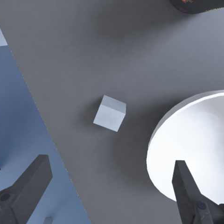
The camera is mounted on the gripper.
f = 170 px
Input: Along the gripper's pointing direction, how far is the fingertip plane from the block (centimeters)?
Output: 10.3 cm.
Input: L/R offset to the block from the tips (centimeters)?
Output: Left 1.3 cm.
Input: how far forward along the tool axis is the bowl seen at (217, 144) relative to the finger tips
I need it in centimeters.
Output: 13.8 cm.
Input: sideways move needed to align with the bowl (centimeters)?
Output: Right 16.1 cm.
